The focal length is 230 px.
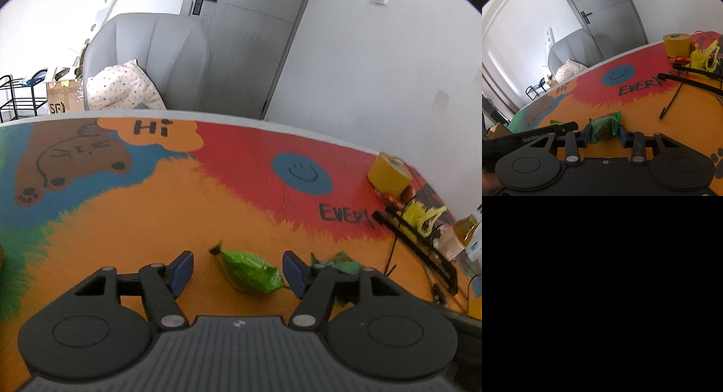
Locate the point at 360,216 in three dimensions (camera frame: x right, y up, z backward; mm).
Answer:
(165, -20, -273)

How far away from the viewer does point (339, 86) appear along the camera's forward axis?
3.206 ft

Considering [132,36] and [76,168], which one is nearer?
[76,168]

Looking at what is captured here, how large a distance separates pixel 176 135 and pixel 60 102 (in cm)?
155.5

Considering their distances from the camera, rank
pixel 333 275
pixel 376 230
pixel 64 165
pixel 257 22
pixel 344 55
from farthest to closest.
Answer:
pixel 257 22 > pixel 344 55 > pixel 376 230 > pixel 64 165 > pixel 333 275

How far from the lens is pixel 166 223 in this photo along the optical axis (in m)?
0.190

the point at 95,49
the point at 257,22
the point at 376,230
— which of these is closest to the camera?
the point at 376,230

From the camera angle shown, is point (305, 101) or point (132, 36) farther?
point (305, 101)

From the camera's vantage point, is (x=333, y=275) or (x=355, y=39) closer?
(x=333, y=275)

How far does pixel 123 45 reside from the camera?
1.964 feet

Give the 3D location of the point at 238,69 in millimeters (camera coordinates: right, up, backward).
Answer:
(-1, 1048, -1559)

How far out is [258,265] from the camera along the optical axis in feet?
0.489

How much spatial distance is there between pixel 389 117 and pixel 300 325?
0.956 m

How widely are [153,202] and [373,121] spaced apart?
0.952 meters

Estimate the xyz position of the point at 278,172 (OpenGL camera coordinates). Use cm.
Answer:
(5.3, 3.9, -28.9)

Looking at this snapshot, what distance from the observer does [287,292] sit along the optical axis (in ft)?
0.571

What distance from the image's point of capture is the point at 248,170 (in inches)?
10.80

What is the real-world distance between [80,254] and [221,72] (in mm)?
1767

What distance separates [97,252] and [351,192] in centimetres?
33.1

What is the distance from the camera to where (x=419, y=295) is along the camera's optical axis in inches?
7.91

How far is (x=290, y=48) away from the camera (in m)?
1.450

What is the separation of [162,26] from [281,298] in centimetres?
92.4

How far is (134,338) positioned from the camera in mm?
48
